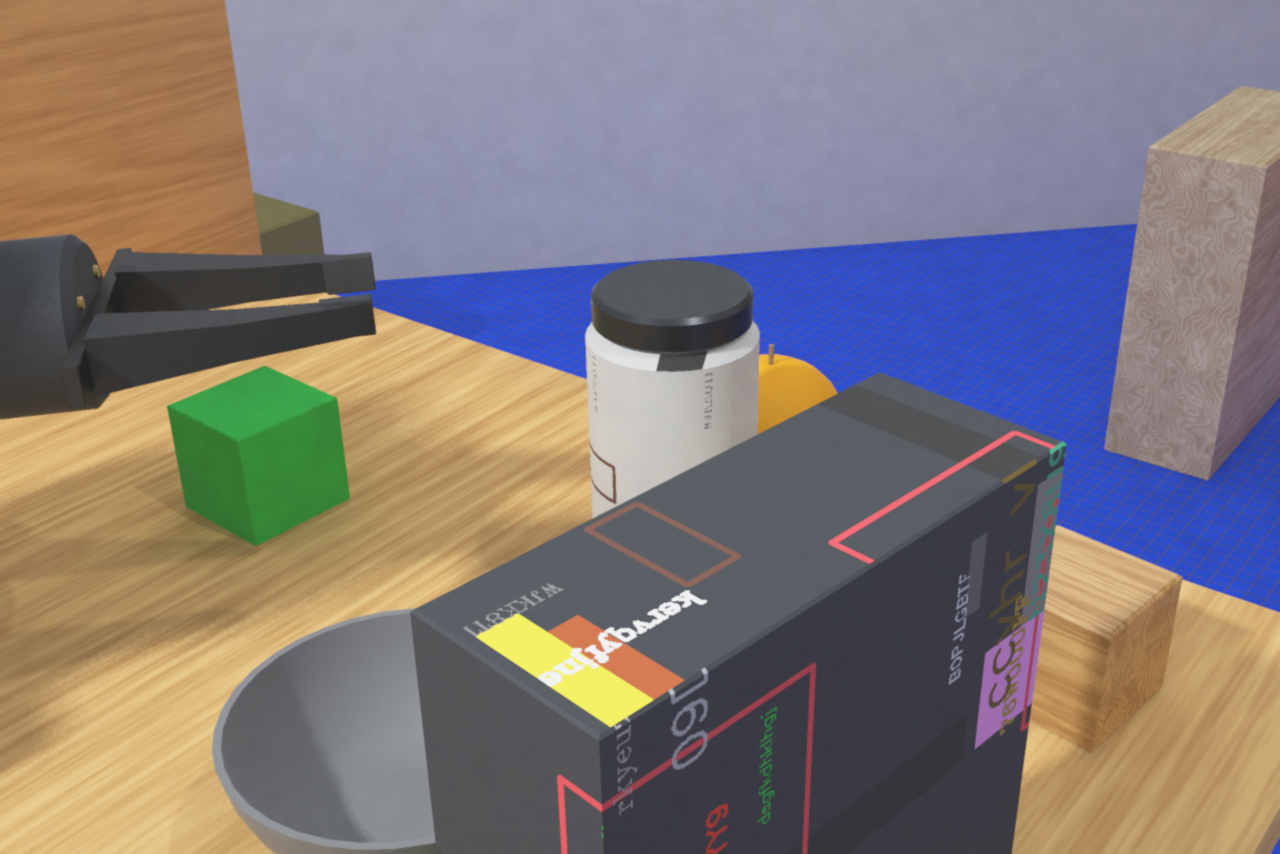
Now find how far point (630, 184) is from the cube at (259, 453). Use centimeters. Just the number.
265.2

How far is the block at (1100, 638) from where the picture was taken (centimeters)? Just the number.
54.5

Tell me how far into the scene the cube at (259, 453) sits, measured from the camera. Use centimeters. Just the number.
69.3

